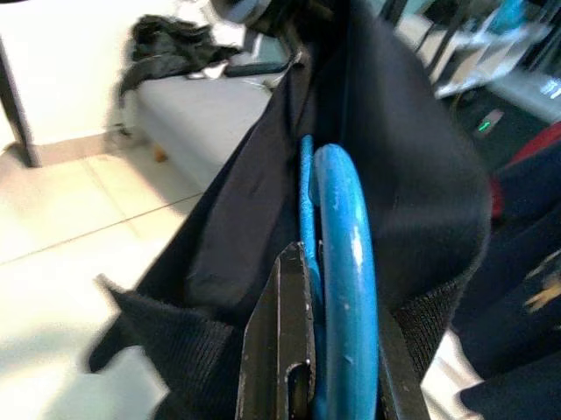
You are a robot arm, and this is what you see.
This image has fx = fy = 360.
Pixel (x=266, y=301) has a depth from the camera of 0.077 m.
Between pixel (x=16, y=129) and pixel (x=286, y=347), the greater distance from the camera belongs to pixel (x=16, y=129).
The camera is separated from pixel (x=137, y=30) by 1.052 m.
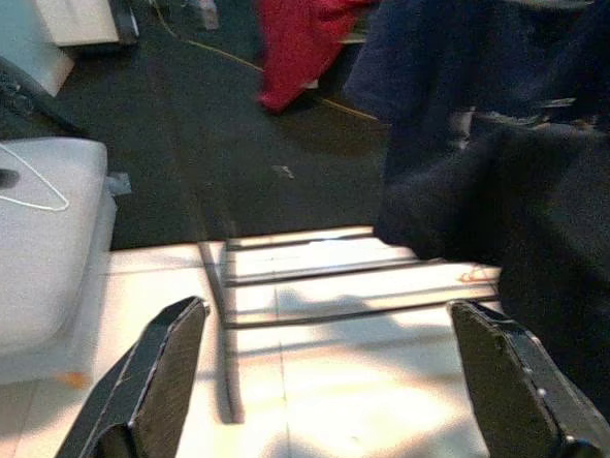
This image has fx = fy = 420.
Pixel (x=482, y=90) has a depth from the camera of 0.548 m.
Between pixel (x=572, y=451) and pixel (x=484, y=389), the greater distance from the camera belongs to pixel (x=484, y=389).
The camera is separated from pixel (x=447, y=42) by 0.532 m.
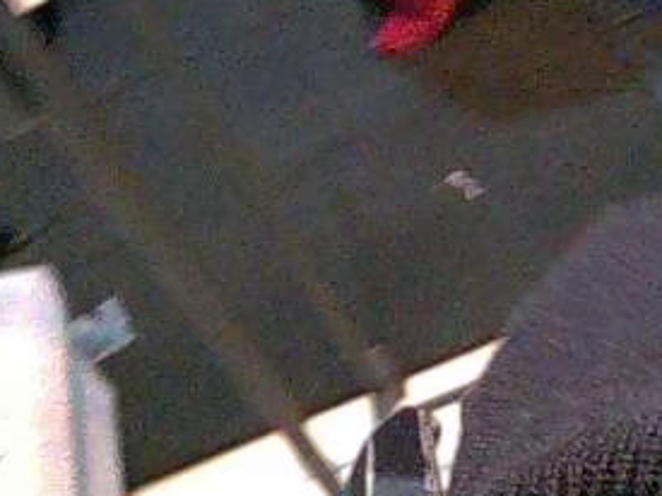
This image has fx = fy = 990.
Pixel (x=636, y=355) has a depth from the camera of 0.076 m.
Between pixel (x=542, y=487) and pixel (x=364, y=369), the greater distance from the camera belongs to pixel (x=364, y=369).
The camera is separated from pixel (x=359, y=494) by 0.084 m.
